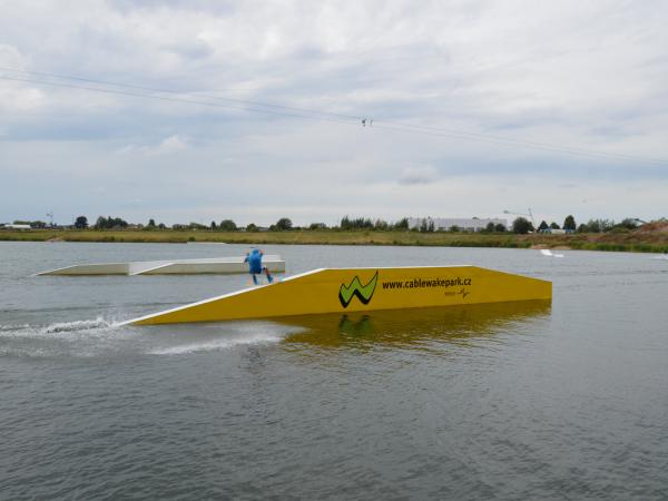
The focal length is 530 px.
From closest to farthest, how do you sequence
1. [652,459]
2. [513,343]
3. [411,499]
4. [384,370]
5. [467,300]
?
[411,499]
[652,459]
[384,370]
[513,343]
[467,300]

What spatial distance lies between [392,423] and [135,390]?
15.4 ft

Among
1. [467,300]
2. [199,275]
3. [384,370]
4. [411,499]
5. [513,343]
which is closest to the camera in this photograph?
[411,499]

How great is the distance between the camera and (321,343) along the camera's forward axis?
547 inches

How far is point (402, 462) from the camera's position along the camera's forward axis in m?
6.78

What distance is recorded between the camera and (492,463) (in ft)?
22.5

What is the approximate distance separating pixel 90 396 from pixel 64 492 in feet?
11.1

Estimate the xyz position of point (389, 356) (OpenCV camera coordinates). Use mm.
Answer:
(1307, 2521, 12469)

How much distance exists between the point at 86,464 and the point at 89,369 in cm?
465

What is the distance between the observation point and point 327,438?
7449 millimetres

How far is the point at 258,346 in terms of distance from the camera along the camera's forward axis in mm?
13250

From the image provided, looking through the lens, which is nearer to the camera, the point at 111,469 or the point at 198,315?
the point at 111,469

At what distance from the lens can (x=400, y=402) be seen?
905 cm

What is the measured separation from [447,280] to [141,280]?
63.3 ft

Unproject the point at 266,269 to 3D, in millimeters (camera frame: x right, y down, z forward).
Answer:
(-2582, 747, 20156)

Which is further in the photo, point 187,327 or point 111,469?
point 187,327

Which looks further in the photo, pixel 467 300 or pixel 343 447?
pixel 467 300

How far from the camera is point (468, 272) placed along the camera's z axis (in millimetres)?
23000

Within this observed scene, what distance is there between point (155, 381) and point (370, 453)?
494 centimetres

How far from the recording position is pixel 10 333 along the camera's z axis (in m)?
14.5

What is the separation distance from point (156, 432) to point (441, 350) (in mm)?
7855

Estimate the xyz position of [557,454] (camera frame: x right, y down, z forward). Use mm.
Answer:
(3056, 2797, 7199)

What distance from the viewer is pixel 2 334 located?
14.4 meters
